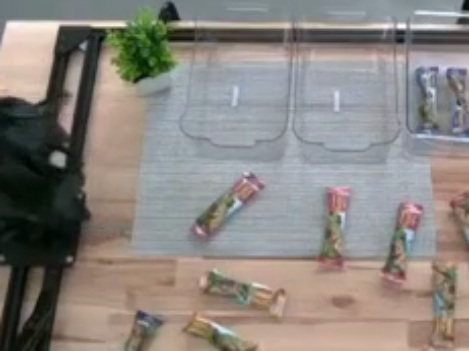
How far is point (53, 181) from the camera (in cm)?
75.5
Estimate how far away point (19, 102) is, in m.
0.696
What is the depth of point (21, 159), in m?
0.769
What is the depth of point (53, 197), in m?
0.736
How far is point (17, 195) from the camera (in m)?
0.771
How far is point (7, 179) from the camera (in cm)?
75.3
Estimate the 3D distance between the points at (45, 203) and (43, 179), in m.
0.065
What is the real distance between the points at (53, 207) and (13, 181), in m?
0.069
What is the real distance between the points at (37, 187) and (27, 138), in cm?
10.5
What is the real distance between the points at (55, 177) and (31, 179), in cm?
4.0
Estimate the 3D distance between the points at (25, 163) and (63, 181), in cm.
6.7
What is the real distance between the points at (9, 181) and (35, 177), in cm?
3.2
